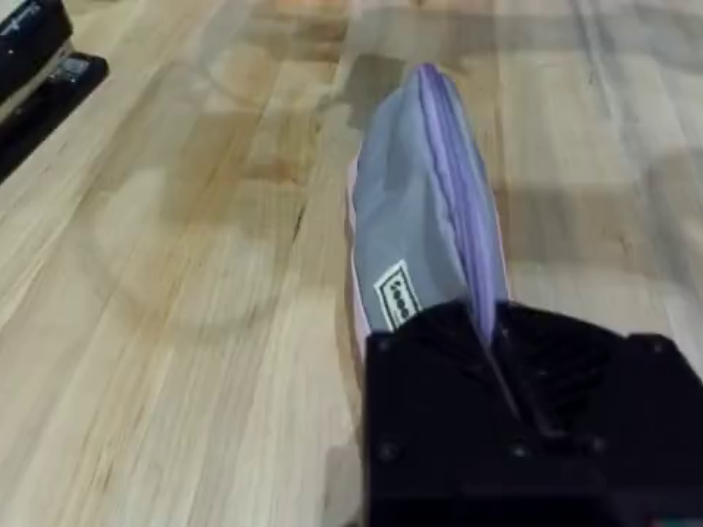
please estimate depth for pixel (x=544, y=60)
476 mm

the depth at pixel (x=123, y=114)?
393 mm

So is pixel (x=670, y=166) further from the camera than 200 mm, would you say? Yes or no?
yes

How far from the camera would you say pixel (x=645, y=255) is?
341 mm

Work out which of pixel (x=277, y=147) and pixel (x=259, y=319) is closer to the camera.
pixel (x=259, y=319)

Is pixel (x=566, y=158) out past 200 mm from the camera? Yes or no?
yes

